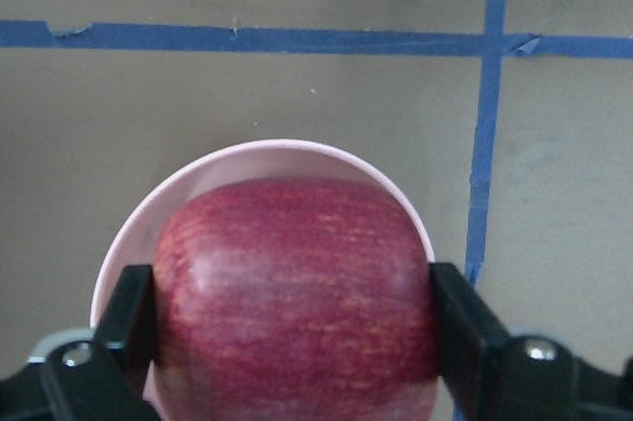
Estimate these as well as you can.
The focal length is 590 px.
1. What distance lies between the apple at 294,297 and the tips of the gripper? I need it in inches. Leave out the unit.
1.1
